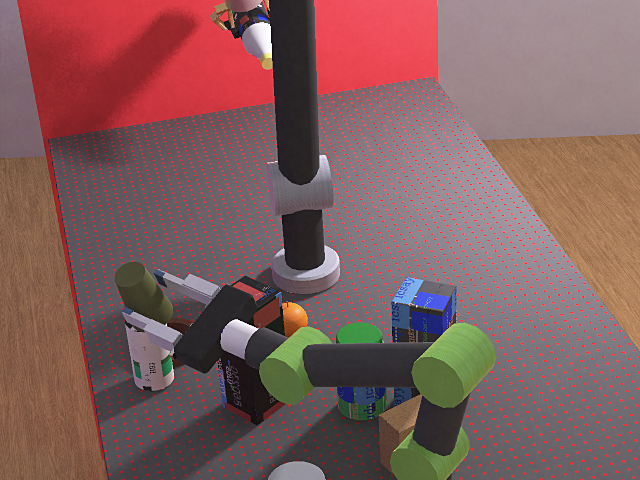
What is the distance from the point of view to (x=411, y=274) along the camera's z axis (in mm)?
2361

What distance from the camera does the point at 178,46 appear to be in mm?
2817

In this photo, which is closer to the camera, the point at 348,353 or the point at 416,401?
the point at 348,353

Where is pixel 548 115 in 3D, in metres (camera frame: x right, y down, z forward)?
(0.754, -0.411, 4.518)

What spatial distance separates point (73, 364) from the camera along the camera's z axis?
3657mm

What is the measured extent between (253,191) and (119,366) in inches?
22.18

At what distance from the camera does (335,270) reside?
2.333 metres

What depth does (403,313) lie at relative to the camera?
195.8 cm

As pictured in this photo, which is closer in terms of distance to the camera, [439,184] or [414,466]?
[414,466]

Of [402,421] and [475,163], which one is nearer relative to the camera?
[402,421]

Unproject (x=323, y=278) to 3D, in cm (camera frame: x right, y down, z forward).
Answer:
(0.6, 6.5, 231.6)

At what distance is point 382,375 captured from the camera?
66.38 inches

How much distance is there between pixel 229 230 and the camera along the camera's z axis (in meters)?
2.513

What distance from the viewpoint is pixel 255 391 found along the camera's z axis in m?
2.013

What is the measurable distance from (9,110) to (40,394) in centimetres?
133.1

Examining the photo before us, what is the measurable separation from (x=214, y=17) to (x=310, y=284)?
590 millimetres

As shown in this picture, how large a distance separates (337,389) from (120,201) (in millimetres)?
770

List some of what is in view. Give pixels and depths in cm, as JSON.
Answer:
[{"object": "bottle", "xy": [256, 33], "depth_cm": 258.6}]
